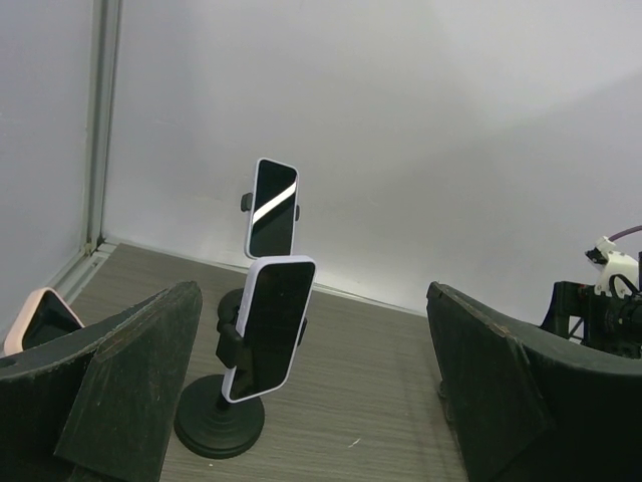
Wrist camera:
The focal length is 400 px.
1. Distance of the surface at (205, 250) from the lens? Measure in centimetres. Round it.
I'd say 79 cm.
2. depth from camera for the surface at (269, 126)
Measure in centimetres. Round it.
Somewhere near 68 cm.
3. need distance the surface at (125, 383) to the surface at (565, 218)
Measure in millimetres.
They're about 892 mm apart.
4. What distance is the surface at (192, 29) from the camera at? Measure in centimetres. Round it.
Approximately 60 cm.
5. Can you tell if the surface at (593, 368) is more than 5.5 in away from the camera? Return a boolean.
False
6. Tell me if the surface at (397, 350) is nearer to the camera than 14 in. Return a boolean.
False
